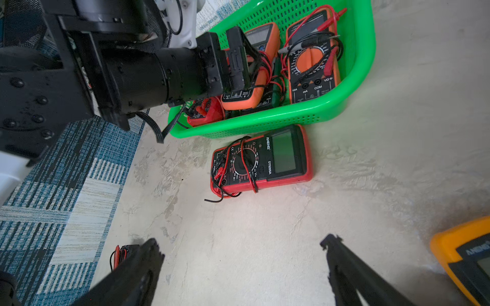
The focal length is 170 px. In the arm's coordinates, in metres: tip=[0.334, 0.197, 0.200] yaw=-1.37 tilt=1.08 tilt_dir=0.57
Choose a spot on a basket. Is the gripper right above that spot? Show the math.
Basket: at (261, 12)
Going straight down, the gripper lands at: (320, 252)
Error right in the picture ≈ -0.015 m
Error up in the picture ≈ 0.409 m
Picture right, in the arm's axes = (cos(yaw), sin(yaw)) = (cos(-1.37), sin(-1.37)) = (0.199, -0.980)
Picture up, in the arm's axes = (-sin(yaw), cos(yaw)) = (0.980, 0.199)
Move = error right × picture right + error up × picture up = -0.015 × (0.199, -0.980) + 0.409 × (0.980, 0.199) = (0.398, 0.096) m
New position = tip + move = (0.334, 0.197) + (0.398, 0.096) = (0.732, 0.293) m
Length of the move = √(0.398² + 0.096²) = 0.409 m
Lined up (within 0.02 m)? 0.409 ≥ 0.02, so no
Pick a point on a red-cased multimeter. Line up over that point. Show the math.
Red-cased multimeter: at (276, 153)
Going straight down, the gripper lands at: (320, 252)
Error right in the picture ≈ -0.034 m
Error up in the picture ≈ 0.130 m
Picture right, in the arm's axes = (cos(yaw), sin(yaw)) = (cos(-1.37), sin(-1.37)) = (0.199, -0.980)
Picture up, in the arm's axes = (-sin(yaw), cos(yaw)) = (0.980, 0.199)
Move = error right × picture right + error up × picture up = -0.034 × (0.199, -0.980) + 0.130 × (0.980, 0.199) = (0.121, 0.059) m
New position = tip + move = (0.334, 0.197) + (0.121, 0.059) = (0.455, 0.256) m
Length of the move = √(0.121² + 0.059²) = 0.135 m
Lined up already (within 0.02 m)? 0.135 ≥ 0.02, so no
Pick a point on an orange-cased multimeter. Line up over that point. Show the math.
Orange-cased multimeter: at (262, 36)
Going straight down, the gripper lands at: (320, 252)
Error right in the picture ≈ -0.017 m
Error up in the picture ≈ 0.334 m
Picture right, in the arm's axes = (cos(yaw), sin(yaw)) = (cos(-1.37), sin(-1.37)) = (0.199, -0.980)
Picture up, in the arm's axes = (-sin(yaw), cos(yaw)) = (0.980, 0.199)
Move = error right × picture right + error up × picture up = -0.017 × (0.199, -0.980) + 0.334 × (0.980, 0.199) = (0.324, 0.083) m
New position = tip + move = (0.334, 0.197) + (0.324, 0.083) = (0.658, 0.280) m
Length of the move = √(0.324² + 0.083²) = 0.334 m
Lined up already (within 0.02 m)? 0.334 ≥ 0.02, so no
